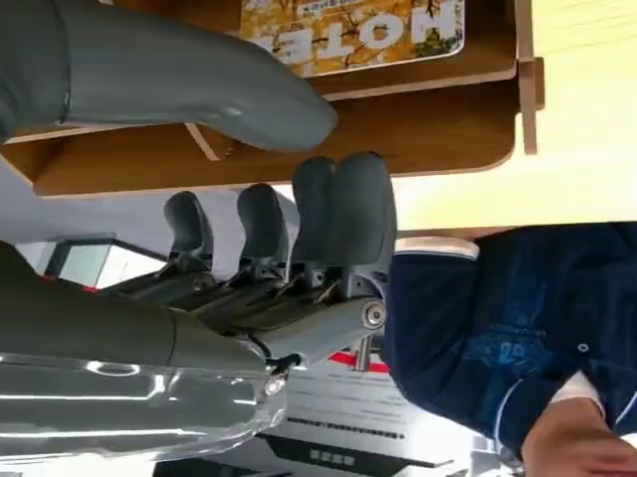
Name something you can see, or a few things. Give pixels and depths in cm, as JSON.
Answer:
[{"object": "card", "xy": [353, 30], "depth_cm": 12.5}]

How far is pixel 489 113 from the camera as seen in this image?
170 mm

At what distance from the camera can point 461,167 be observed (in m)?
0.164

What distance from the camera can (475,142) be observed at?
6.54 inches

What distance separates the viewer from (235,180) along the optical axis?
198mm

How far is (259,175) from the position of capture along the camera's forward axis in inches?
7.70

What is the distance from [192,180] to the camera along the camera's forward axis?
0.670 feet

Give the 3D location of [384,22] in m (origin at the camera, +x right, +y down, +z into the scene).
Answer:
(0.019, -0.062, 0.122)

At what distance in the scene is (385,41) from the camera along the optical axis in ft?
0.400

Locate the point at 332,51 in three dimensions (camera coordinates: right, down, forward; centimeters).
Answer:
(0.4, -5.5, 12.7)

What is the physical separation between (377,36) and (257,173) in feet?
0.297

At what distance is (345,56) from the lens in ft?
0.412
